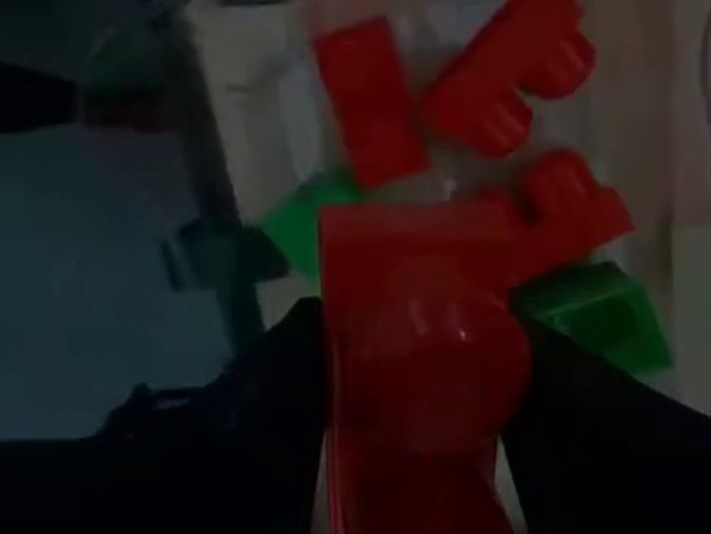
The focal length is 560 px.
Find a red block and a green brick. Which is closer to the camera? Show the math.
Red block: pixel (363, 76), depth ~ 21.2 cm
Green brick: pixel (588, 301), depth ~ 18.9 cm
Compare the depths: 18.9 < 21.2
Answer: green brick
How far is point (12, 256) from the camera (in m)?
1.04
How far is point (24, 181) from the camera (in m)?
1.00
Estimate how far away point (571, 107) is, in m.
0.24
